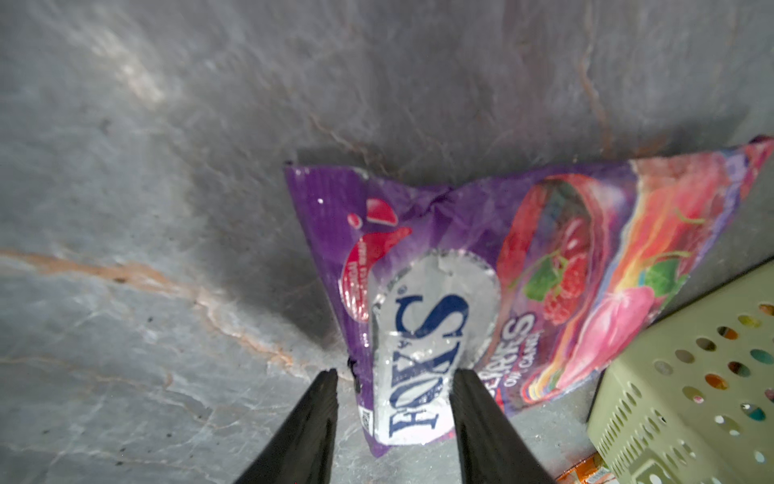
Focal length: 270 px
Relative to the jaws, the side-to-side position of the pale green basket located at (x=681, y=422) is 16 cm to the right.
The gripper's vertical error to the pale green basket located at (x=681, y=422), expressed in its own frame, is 6 cm down.
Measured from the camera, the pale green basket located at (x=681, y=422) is 15 cm away.
